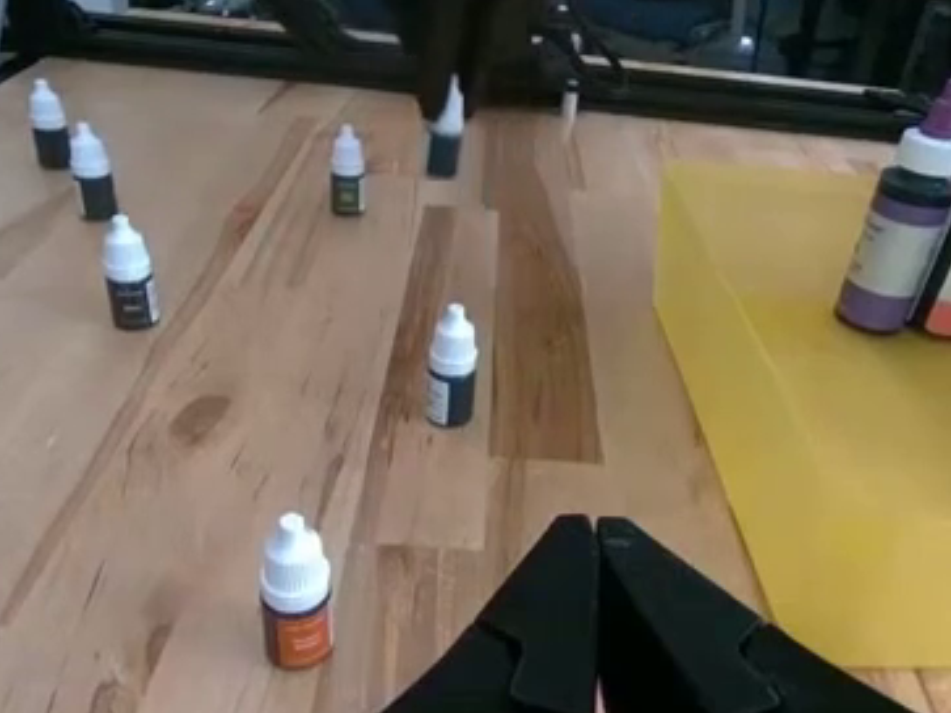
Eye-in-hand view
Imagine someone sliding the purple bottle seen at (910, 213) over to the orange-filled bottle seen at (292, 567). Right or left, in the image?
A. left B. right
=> A.
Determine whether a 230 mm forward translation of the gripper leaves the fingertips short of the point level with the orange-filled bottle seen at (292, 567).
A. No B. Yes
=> A.
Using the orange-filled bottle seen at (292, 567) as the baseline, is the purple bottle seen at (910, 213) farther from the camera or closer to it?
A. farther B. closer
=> A.
